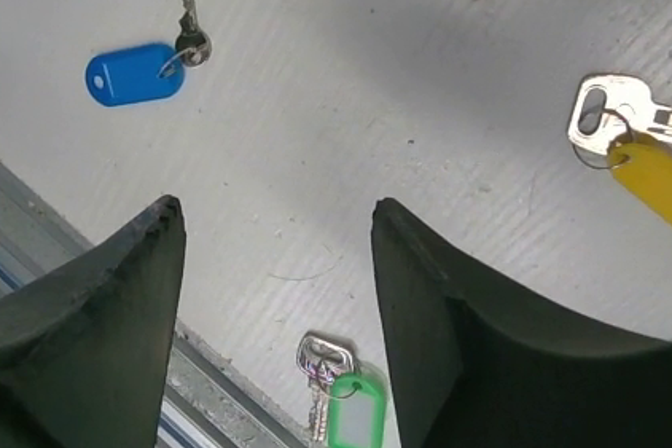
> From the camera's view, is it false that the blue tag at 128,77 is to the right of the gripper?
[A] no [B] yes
[B]
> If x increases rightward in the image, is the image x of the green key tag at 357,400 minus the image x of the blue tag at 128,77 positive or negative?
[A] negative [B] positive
[B]
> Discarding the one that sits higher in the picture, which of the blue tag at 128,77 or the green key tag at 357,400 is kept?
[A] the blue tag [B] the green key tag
[B]
